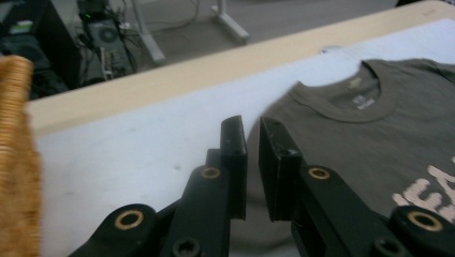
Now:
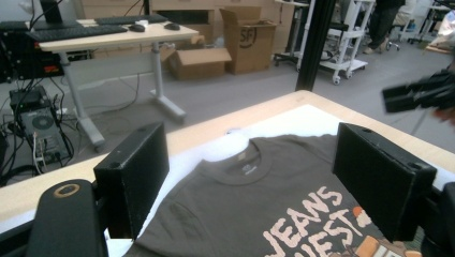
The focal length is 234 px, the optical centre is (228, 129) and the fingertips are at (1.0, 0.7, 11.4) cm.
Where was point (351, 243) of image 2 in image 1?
out of view
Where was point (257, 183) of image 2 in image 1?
[377, 123]
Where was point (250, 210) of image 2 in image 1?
[371, 159]
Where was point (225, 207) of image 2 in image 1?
[333, 150]
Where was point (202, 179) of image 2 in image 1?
[298, 108]
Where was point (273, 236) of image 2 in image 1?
[409, 202]
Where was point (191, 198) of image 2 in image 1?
[286, 132]
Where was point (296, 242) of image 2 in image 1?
[449, 219]
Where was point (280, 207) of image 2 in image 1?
[417, 162]
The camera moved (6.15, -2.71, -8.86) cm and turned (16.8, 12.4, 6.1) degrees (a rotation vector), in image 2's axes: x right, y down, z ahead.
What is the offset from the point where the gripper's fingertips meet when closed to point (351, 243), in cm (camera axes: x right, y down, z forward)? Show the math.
Same point in image 1: out of view, so can't triangulate
Depth by eye ≈ 28.4 cm
Right of the camera ≈ 15.1 cm
Down from the camera ≈ 14.1 cm
From the fingertips = (right, down, depth) - fingertips = (15.1, 14.1, 28.4) - (1.0, 0.7, 11.4) = (14.1, 13.4, 17.0) cm
Would closing now pinch that exact spot? no
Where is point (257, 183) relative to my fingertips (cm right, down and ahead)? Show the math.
Same point in image 1: (377, 123)
Lens distortion: small
Without the rotation = (377, 123) rotated by (-16.8, -12.4, -6.1) degrees = (318, 178)
Parallax in x = 318 - 257 = 61 px
Pixels from centre = 318 - 228 = 90 px
Depth = (focal length · move right - pixels from centre · move ahead) / parallax = (234 · 6.15 - 90 · (-8.86)) / 61 = (1439.1 - (-797.4)) / 61 = 2236.5 / 61 = 36.7 cm
Right of the camera = (x - centre x) · depth / focal length = (257 - 228) · 36.7 / 234 = 4.5 cm
Down from the camera = (y - centre y) · depth / focal length = (183 - 129) · 36.7 / 234 = 8.5 cm
From the fingertips = (right, down, depth) - fingertips = (4.5, 8.5, 36.7) - (1.0, 0.7, 11.4) = (3.5, 7.8, 25.3) cm
Would closing now pinch that exact spot? no
